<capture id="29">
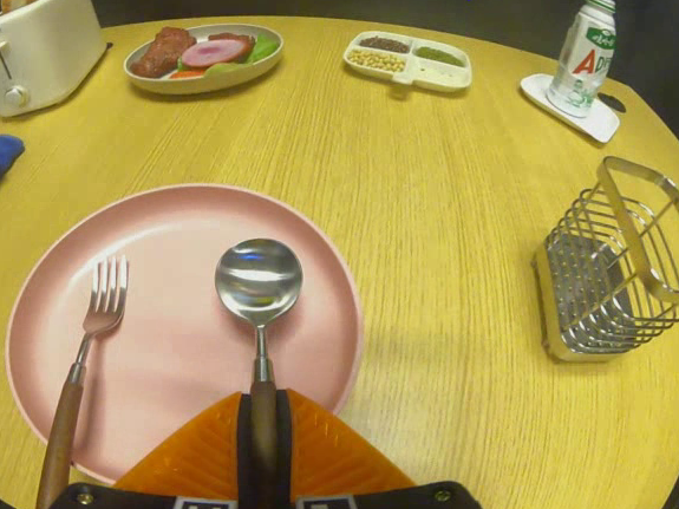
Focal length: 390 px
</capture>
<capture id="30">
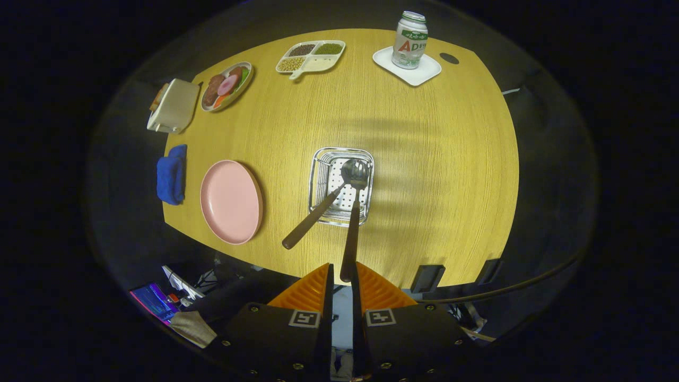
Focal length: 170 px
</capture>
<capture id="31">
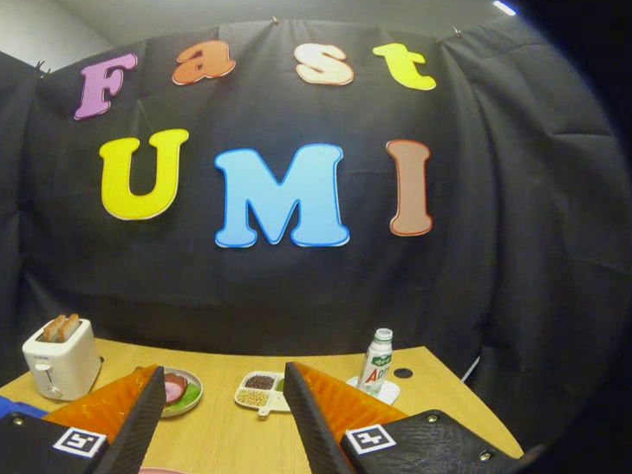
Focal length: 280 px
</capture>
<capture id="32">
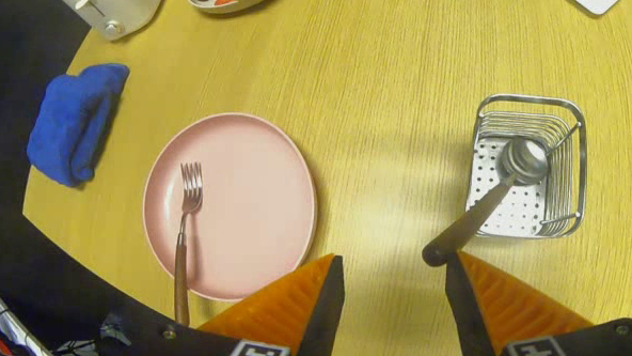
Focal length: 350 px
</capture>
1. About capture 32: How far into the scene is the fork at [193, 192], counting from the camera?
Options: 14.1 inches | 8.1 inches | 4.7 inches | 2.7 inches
14.1 inches
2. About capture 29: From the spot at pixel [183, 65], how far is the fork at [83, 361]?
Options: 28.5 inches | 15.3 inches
15.3 inches
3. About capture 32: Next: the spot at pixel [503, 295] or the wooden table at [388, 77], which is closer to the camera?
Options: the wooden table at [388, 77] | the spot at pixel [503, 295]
the spot at pixel [503, 295]
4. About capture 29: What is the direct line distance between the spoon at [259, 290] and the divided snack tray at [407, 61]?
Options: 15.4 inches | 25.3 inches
15.4 inches
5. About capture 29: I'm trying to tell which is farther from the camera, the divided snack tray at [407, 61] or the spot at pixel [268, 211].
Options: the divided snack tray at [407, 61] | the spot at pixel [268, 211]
the divided snack tray at [407, 61]
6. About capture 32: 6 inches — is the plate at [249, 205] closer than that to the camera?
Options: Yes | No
No
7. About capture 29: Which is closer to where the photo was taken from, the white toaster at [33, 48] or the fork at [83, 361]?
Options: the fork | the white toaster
the fork
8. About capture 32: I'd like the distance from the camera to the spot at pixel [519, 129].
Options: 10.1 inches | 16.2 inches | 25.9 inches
10.1 inches
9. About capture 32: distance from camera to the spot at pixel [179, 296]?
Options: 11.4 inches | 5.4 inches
11.4 inches
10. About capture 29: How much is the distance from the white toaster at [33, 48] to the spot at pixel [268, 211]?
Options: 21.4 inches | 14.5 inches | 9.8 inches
14.5 inches
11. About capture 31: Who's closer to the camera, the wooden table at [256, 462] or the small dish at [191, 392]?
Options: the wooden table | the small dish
the wooden table
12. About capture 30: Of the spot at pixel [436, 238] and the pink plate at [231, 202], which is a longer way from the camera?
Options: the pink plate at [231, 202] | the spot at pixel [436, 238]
the pink plate at [231, 202]
